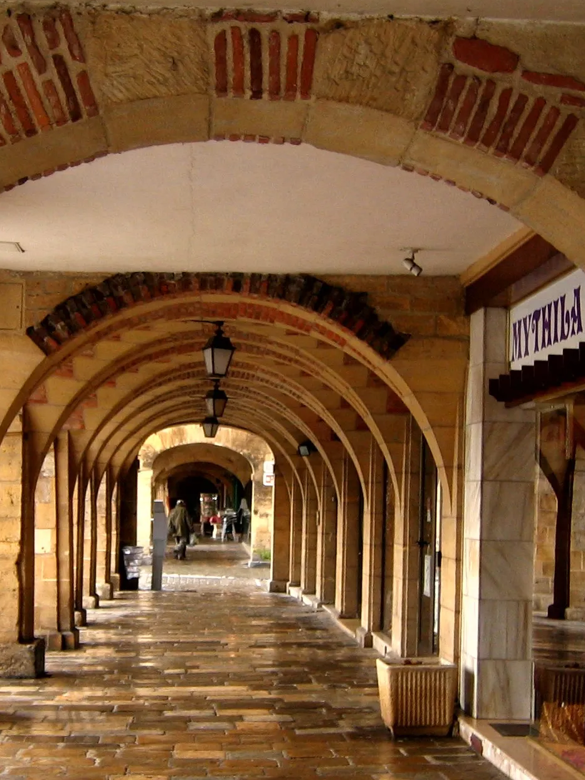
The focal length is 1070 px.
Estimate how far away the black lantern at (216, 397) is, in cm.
1107.8
